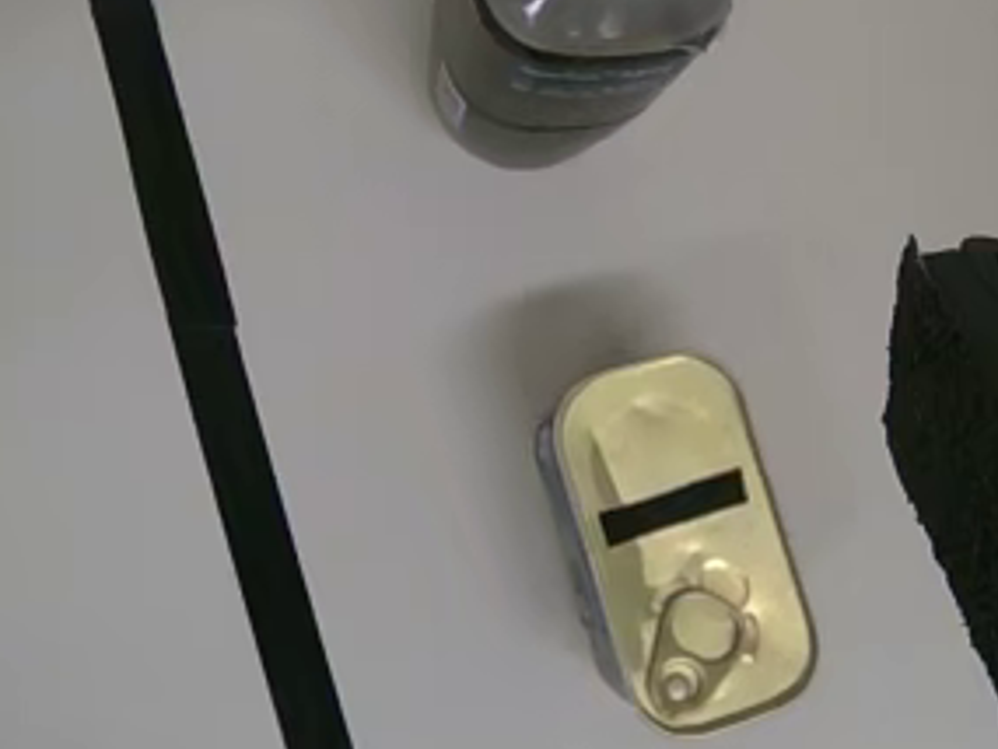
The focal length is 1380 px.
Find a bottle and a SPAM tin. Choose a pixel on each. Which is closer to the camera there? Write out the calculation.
Bottle: pixel (576, 1), depth ≈ 32.2 cm
SPAM tin: pixel (681, 565), depth ≈ 37.9 cm
Compare the depths: 32.2 < 37.9
Answer: bottle
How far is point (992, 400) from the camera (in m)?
0.093
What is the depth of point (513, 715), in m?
0.404
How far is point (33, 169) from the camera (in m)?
0.418
